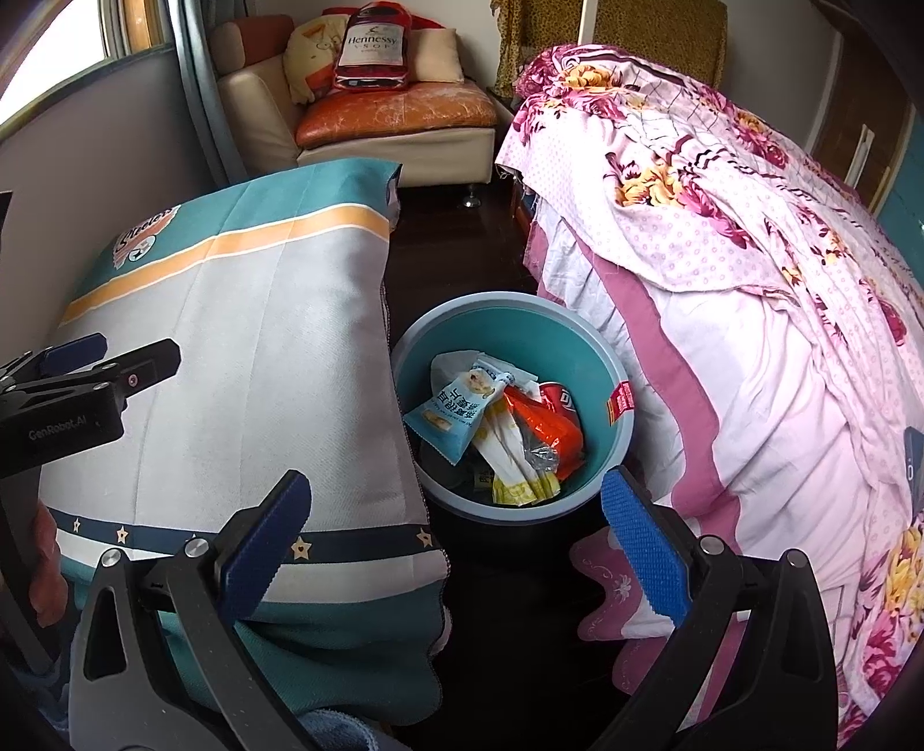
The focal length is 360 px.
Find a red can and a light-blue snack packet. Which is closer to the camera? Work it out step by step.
Red can: pixel (556, 397), depth: about 39.3 cm
Light-blue snack packet: pixel (447, 420), depth: about 33.4 cm
Comparison: 33.4 < 39.3
Answer: light-blue snack packet
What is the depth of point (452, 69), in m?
1.006
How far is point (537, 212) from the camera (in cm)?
60.8
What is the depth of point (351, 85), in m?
0.911
